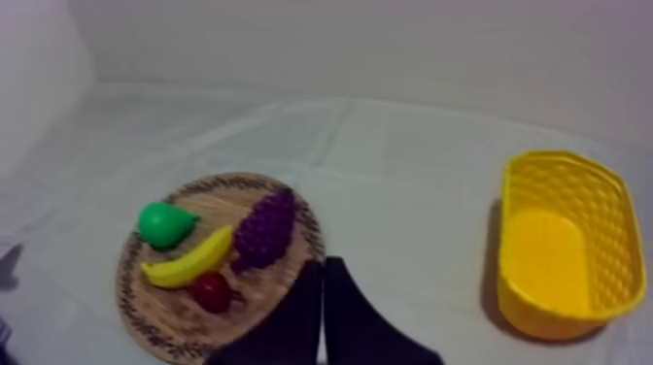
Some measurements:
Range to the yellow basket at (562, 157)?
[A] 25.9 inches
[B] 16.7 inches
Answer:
[B] 16.7 inches
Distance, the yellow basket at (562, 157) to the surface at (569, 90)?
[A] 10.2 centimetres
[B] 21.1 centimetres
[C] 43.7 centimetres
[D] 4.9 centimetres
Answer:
[B] 21.1 centimetres
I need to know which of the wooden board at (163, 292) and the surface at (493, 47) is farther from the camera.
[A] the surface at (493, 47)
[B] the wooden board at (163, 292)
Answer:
[A] the surface at (493, 47)
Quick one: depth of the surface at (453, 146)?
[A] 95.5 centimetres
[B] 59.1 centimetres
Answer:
[B] 59.1 centimetres
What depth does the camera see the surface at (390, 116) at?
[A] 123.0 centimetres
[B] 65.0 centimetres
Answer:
[B] 65.0 centimetres
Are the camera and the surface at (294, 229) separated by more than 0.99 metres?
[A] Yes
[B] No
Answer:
[B] No
